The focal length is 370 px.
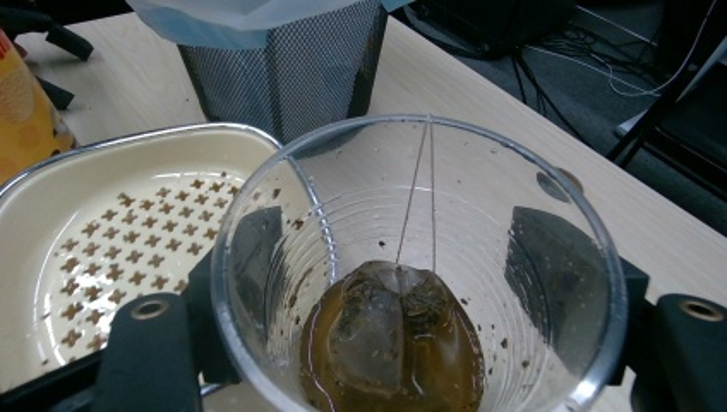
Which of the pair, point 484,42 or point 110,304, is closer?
point 110,304

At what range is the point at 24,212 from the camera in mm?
174

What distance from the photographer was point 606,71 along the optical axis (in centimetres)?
182.9

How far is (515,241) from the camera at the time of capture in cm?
11.2

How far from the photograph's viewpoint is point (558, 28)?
1.985 meters

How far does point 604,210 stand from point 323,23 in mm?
332

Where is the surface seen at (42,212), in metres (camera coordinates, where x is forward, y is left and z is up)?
(0.180, 0.156, -0.003)

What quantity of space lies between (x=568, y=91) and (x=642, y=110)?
1.074 ft

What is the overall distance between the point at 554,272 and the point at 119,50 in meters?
0.551

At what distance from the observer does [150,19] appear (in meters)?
0.262

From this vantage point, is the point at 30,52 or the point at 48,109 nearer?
the point at 48,109

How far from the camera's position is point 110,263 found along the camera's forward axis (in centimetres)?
18.1

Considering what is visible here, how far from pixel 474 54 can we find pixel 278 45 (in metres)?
1.692

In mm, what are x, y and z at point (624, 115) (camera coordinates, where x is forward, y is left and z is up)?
(1612, -1150, 397)

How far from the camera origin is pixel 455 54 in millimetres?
1731

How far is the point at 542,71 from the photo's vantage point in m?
1.766

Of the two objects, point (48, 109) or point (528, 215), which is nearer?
point (528, 215)

